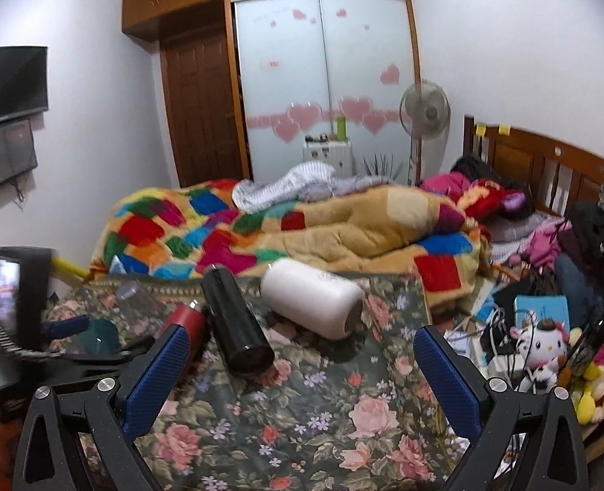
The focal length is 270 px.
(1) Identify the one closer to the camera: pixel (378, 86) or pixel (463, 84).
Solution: pixel (463, 84)
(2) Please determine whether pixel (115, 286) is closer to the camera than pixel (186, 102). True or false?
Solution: true
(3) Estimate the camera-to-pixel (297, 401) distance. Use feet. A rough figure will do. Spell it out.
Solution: one foot
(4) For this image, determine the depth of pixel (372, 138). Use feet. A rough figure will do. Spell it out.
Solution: seven feet
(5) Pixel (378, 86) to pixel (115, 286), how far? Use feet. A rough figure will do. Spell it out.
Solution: seven feet
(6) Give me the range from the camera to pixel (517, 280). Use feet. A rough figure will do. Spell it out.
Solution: two feet
